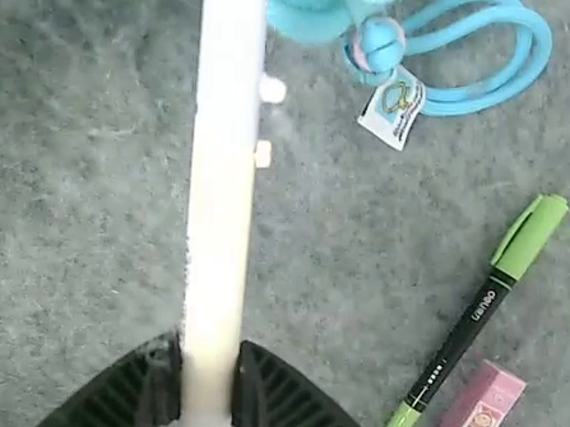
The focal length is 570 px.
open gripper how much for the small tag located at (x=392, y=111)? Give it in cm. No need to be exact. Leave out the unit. 2
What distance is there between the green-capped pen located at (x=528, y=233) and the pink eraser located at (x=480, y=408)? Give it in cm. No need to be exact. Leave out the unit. 8
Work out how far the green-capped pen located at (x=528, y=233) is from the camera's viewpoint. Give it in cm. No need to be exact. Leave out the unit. 26
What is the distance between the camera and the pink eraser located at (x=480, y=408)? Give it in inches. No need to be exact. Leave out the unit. 11
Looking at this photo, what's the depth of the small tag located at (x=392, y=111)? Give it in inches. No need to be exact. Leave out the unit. 10
